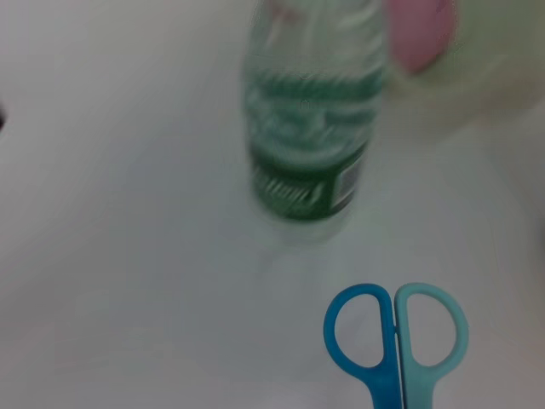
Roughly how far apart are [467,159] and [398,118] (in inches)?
1.97

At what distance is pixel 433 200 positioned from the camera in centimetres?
30.4

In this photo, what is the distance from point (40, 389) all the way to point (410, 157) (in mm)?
242

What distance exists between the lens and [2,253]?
0.297 m

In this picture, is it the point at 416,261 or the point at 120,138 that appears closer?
the point at 416,261

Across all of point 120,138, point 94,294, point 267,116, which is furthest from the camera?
point 120,138

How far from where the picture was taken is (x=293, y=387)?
25.9cm

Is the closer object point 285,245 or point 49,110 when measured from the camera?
point 285,245

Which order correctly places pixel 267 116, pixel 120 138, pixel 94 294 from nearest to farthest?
pixel 267 116 < pixel 94 294 < pixel 120 138

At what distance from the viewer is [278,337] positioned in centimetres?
27.0

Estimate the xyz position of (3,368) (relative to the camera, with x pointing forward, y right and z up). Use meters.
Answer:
(0.267, -0.141, -0.084)

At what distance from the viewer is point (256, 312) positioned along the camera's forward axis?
0.908 feet

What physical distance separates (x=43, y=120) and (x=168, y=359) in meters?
0.179

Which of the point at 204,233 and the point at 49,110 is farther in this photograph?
the point at 49,110

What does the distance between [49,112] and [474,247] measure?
0.910 ft

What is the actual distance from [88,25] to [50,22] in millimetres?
28

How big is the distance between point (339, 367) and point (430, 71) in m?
0.200

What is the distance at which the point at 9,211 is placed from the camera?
1.013 feet

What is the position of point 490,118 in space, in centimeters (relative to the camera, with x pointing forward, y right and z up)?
(32.9, 13.4, 5.5)

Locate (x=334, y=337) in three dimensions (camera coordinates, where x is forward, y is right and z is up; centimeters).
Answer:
(26.8, 2.9, -6.9)

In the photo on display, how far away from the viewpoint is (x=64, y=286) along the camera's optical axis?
28.7cm

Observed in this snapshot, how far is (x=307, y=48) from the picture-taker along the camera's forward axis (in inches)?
7.09

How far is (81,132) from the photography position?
1.093ft
